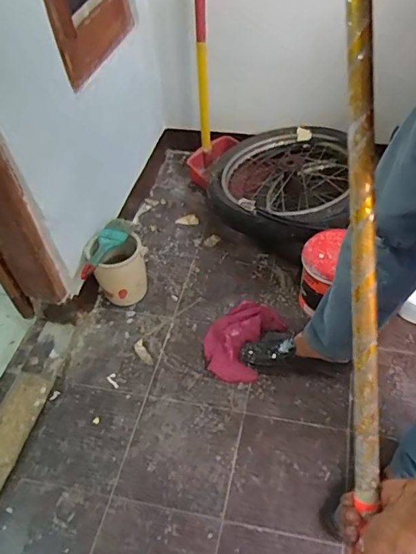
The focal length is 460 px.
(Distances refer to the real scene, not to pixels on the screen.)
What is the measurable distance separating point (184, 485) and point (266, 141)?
3.934 feet

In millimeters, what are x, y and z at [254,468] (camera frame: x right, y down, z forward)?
(106, 436, 1007)

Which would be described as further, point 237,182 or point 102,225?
point 237,182

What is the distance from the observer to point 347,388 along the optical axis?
1111 mm

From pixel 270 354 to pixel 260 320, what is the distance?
0.140m

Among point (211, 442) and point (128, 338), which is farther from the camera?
point (128, 338)

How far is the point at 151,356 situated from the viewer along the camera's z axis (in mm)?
1239

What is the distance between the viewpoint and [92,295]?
53.89 inches

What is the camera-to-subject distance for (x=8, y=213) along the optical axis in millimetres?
1054

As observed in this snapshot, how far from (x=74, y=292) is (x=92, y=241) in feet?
0.489

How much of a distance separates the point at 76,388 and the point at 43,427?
122mm

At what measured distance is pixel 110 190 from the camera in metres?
1.376

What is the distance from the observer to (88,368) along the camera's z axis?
1221 mm

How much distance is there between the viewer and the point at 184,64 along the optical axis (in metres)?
1.598

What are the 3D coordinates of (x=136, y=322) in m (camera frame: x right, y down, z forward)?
(-0.202, 0.134, 1.311)

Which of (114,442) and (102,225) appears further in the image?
(102,225)

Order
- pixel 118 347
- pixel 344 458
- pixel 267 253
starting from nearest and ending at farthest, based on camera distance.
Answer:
pixel 344 458 → pixel 118 347 → pixel 267 253

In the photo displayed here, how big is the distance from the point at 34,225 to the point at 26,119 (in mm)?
227

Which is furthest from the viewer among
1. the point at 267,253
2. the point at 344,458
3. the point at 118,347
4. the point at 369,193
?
the point at 267,253

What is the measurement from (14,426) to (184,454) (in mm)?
424

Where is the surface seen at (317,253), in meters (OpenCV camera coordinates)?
(0.287, -0.058, 1.196)

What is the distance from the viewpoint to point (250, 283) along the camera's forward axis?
1388 millimetres

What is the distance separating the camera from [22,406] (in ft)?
3.763
